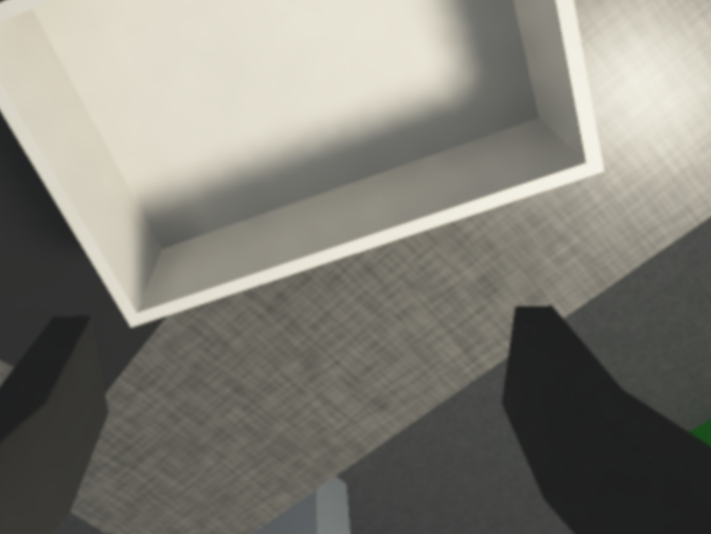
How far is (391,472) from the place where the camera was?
1694 mm

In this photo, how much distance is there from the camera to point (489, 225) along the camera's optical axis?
1.520 ft

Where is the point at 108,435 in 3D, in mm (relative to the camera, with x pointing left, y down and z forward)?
(199, 136, 533)

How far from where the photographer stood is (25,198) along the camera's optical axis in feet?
1.409

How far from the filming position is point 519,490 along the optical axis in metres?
1.750

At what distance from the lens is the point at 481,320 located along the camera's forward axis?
0.501 m

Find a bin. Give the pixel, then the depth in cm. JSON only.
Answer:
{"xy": [303, 69], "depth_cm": 40.0}

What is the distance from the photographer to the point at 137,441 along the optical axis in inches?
21.15

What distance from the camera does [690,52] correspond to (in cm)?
41.6

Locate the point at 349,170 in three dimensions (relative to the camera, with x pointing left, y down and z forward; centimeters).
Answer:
(0.4, -6.2, 43.3)

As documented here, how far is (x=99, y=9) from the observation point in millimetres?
374
